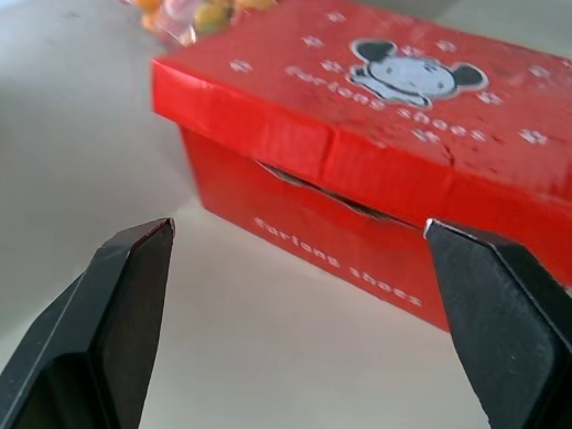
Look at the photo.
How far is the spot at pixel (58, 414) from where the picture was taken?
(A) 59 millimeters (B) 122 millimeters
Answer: (A) 59 millimeters
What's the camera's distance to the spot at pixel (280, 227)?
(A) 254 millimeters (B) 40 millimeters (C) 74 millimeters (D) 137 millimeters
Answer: (A) 254 millimeters
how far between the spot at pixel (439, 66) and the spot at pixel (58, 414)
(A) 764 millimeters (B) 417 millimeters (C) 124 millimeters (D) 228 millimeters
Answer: (D) 228 millimeters
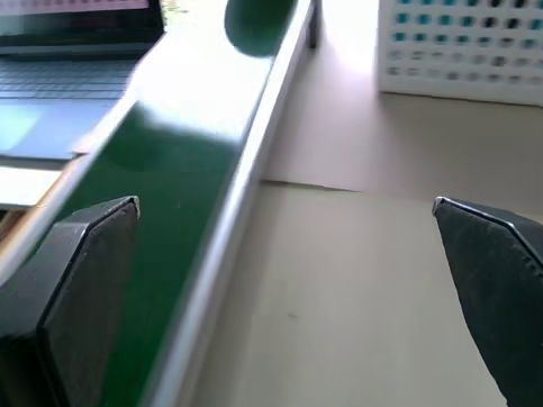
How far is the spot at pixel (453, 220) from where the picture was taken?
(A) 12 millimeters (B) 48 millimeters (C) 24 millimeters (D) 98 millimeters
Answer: (D) 98 millimeters
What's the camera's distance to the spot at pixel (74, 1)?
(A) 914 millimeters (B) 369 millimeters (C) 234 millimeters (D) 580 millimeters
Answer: (D) 580 millimeters
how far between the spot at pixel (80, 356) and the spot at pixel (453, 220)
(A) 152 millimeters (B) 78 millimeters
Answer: (B) 78 millimeters
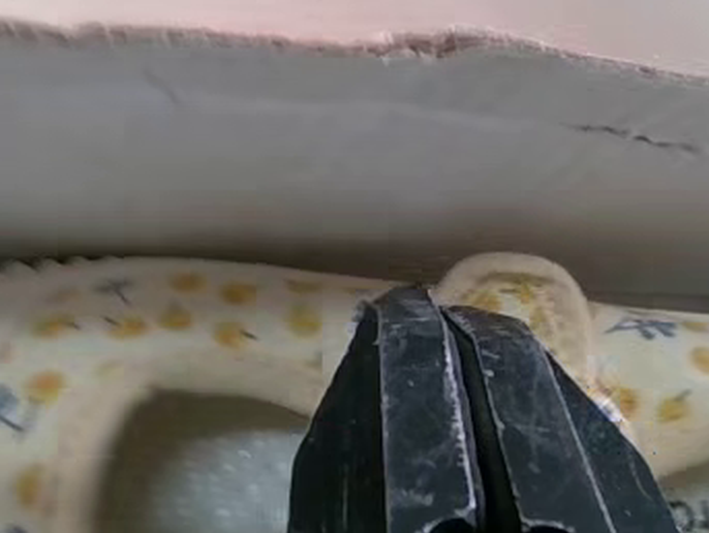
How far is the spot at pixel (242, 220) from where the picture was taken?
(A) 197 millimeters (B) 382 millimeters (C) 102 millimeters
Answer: (C) 102 millimeters
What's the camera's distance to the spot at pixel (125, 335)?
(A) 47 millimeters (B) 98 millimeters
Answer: (B) 98 millimeters
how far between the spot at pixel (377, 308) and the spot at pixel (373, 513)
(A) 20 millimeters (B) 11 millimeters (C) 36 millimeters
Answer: (C) 36 millimeters
